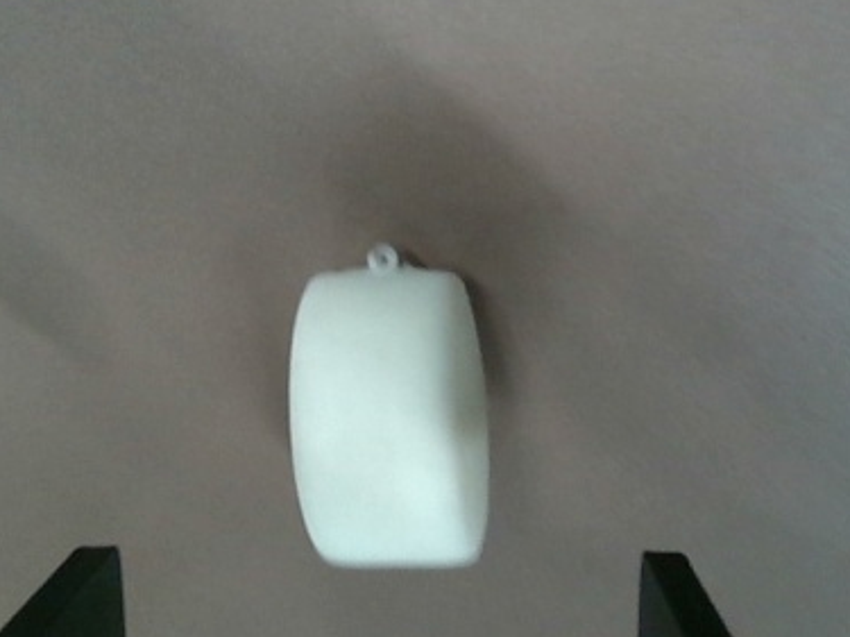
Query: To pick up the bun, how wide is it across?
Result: 4.0 cm
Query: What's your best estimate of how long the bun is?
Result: 6.7 cm
